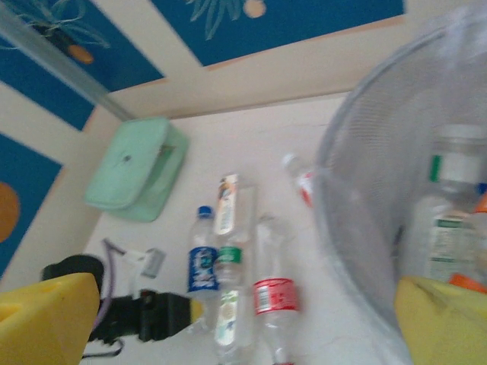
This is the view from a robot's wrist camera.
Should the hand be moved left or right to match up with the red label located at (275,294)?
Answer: Right for the red label located at (275,294).
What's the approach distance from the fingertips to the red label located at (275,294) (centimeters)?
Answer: Estimated 24.1 centimeters.
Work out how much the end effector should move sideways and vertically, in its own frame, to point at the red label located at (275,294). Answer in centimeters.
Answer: Shift 4.4 centimeters right and 26.4 centimeters down.
